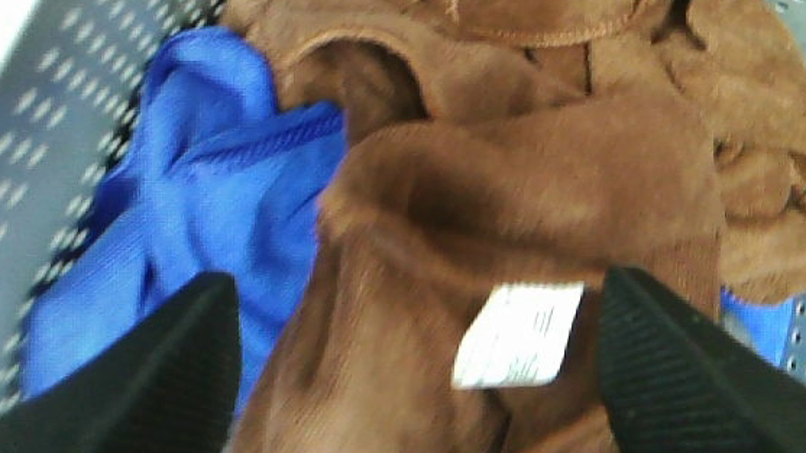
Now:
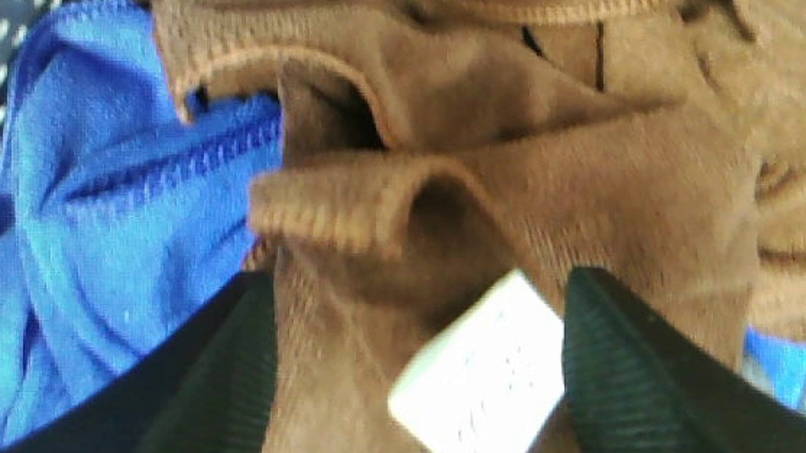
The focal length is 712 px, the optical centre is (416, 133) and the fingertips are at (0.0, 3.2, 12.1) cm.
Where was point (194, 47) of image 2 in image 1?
[296, 32]
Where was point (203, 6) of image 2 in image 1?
[299, 10]
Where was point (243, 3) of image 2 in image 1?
[326, 8]
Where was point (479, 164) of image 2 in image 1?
[498, 131]
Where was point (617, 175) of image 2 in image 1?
[603, 138]
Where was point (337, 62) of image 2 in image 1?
[395, 39]
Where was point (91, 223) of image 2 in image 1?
[208, 179]
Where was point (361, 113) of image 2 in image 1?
[403, 104]
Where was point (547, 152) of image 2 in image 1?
[550, 121]
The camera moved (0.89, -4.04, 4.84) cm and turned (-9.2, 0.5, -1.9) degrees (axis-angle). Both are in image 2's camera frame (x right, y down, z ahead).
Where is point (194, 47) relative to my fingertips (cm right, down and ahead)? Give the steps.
In image 1: (296, 32)
Lens distortion: small
With the camera's turn undone = (296, 32) rotated by (9.2, -0.5, 1.9) degrees = (290, -93)
Parallax in y = -93 - 47 = -140 px
Pixels from centre = -93 - 133 = -226 px
Depth = (focal length * move down - pixels from centre * move ahead) / parallax = (712 * (-4.04) - (-226) * 4.84) / (-140) = (-2876.48 - (-1093.84)) / (-140) = -1782.64 / (-140) = 12.7 cm
Right of the camera = (x - centre x) * depth / focal length = (194 - 416) * 12.7 / 712 = -4.0 cm
Down from the camera = (y - centre y) * depth / focal length = (47 - 133) * 12.7 / 712 = -1.5 cm
Offset = (right, down, depth) - fingertips = (-4.0, -1.5, 12.7) - (0.0, 3.2, 12.1) = (-4.0, -4.7, 0.6) cm
Is that point where the fingertips would close? no
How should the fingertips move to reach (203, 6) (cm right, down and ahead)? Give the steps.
In image 1: (299, 10)
Lens distortion: small
With the camera's turn undone = (299, 10) rotated by (9.2, -0.5, 1.9) degrees = (294, -117)
Parallax in y = -117 - 6 = -123 px
Pixels from centre = -117 - 133 = -250 px
Depth = (focal length * move down - pixels from centre * move ahead) / parallax = (712 * (-4.04) - (-250) * 4.84) / (-123) = (-2876.48 - (-1210)) / (-123) = -1666.48 / (-123) = 13.5 cm
Right of the camera = (x - centre x) * depth / focal length = (203 - 416) * 13.5 / 712 = -4.0 cm
Down from the camera = (y - centre y) * depth / focal length = (6 - 133) * 13.5 / 712 = -2.4 cm
Offset = (right, down, depth) - fingertips = (-4.0, -2.4, 13.5) - (0.0, 3.2, 12.1) = (-4.0, -5.6, 1.4) cm
Is that point where the fingertips would close? no
